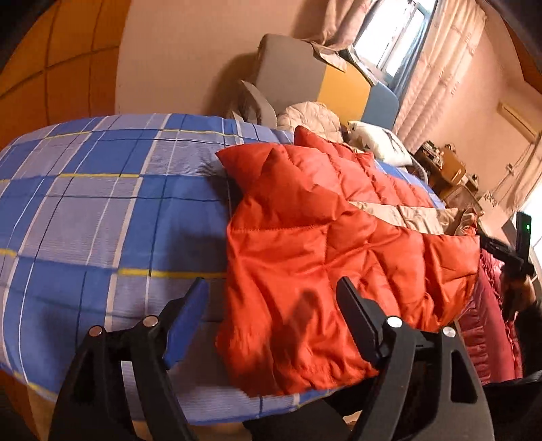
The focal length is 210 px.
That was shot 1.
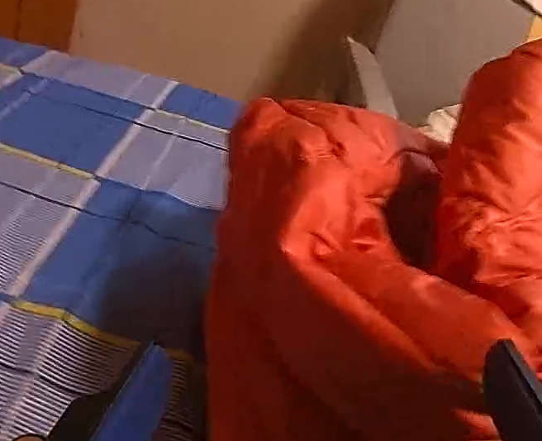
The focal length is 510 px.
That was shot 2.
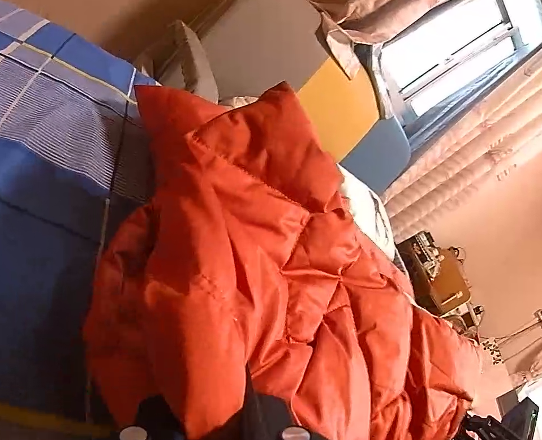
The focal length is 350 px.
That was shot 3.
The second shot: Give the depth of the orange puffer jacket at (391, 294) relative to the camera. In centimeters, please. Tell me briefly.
The depth is 18.7 cm.

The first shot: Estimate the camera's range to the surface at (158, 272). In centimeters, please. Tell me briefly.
Roughly 19.1 cm from the viewpoint.

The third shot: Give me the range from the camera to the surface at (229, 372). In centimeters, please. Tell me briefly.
Around 9.1 cm.

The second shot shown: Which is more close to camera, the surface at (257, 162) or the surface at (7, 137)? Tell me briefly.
The surface at (257, 162) is nearer.

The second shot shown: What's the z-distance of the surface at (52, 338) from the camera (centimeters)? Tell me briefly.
Maybe 27.1 cm.

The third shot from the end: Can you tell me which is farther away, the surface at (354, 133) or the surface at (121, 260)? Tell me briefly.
The surface at (354, 133) is further away.

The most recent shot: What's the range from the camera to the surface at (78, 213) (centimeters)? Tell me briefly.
Looks like 19.7 cm.

